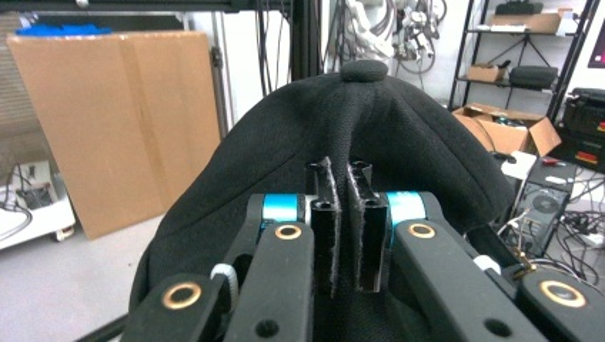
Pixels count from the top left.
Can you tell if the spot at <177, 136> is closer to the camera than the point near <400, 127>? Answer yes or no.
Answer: No.
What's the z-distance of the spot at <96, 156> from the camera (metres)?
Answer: 1.41
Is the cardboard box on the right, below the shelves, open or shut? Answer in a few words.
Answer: It is open
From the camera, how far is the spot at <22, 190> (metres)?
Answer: 1.59
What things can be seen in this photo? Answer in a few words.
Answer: Gripper, black cloth, cardboard boxes, shelves, cables
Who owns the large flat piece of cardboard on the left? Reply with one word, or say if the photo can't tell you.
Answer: Unknown
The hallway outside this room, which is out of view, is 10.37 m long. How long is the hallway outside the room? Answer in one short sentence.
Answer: The hallway is 10.37 m long.
